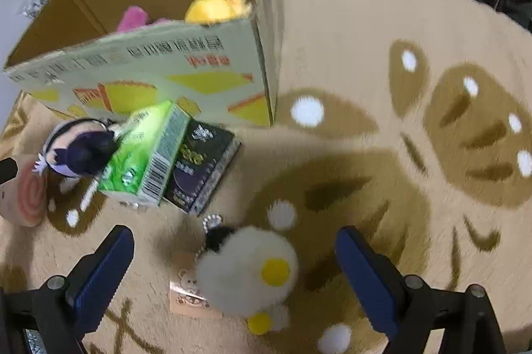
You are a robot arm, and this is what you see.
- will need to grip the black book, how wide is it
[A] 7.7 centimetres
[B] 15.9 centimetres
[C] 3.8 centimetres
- C
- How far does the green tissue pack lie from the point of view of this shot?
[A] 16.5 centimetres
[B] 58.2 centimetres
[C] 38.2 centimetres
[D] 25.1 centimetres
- A
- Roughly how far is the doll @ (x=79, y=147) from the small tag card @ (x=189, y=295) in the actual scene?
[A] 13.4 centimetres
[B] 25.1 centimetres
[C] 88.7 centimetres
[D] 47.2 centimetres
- A
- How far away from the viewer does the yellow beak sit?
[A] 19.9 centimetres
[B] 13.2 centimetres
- B
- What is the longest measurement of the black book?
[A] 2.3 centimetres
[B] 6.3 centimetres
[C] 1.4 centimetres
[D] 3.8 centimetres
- B
